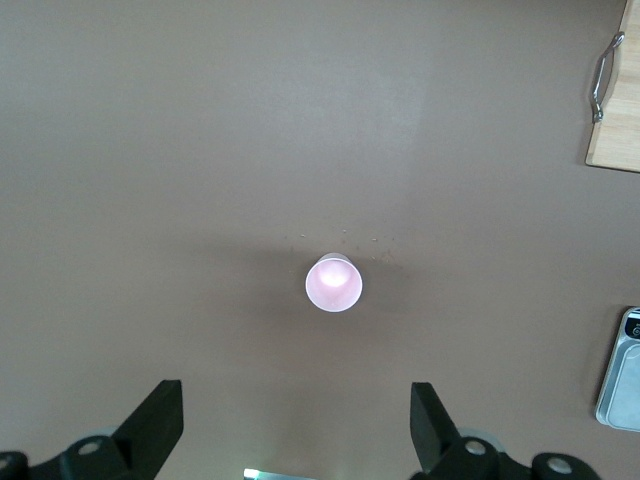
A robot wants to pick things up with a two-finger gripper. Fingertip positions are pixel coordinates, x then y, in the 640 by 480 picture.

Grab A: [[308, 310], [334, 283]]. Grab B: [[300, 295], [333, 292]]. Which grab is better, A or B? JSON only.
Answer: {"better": "A", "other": "slips"}

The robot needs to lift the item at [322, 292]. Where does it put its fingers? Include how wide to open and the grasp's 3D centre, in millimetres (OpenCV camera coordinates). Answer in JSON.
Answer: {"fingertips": [[303, 282], [364, 282]], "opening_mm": 90, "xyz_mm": [16, 56, 570]}

